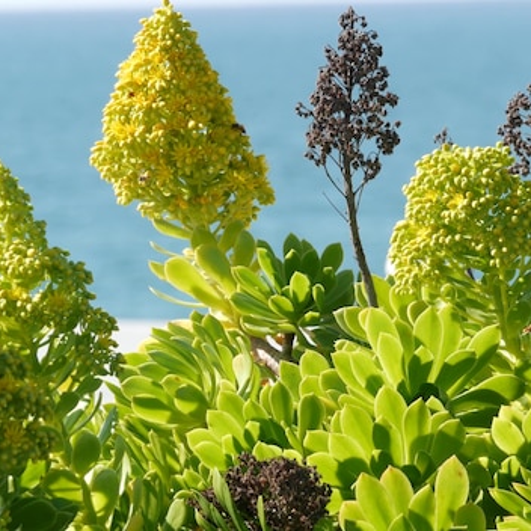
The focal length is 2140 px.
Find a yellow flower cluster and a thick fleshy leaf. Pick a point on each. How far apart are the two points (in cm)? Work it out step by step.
Yellow flower cluster: at (30, 285), depth ≈ 147.7 cm
Thick fleshy leaf: at (192, 282), depth ≈ 172.7 cm
Offset in the image plane ≈ 9.3 cm
Depth offset = 172.7 − 147.7 = 25.0 cm
Straight-line distance = √(offset in the image plane² + depth offset²) = √(9.3² + 25.0²) = 26.7 cm
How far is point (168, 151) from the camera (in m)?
1.687
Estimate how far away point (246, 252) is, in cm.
173.6
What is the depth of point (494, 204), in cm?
148.6
